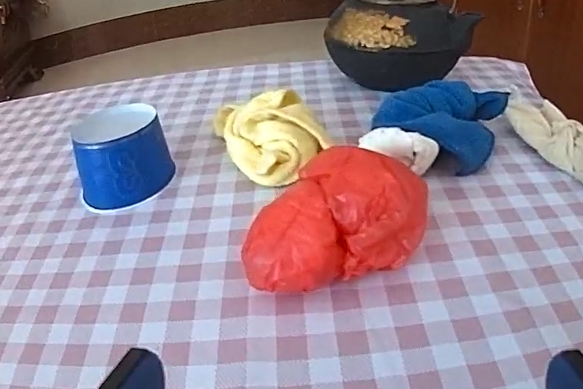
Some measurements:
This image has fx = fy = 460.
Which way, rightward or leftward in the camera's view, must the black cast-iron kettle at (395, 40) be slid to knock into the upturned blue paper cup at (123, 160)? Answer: Leftward.
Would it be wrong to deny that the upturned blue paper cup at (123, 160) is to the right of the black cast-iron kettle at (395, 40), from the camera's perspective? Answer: No.
